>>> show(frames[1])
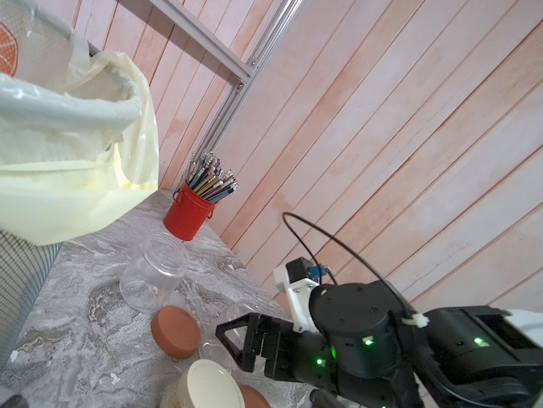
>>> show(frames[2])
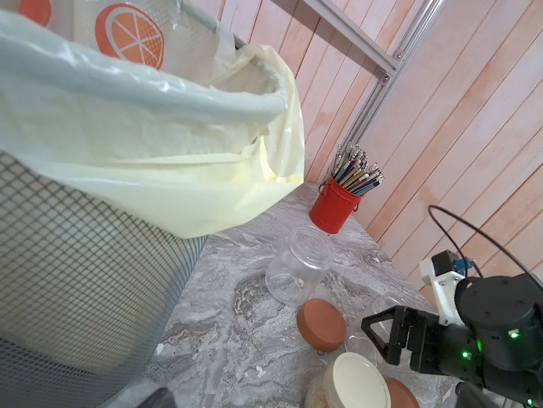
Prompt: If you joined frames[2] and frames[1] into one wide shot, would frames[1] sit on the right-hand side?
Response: yes

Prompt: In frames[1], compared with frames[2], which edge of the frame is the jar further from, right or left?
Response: right

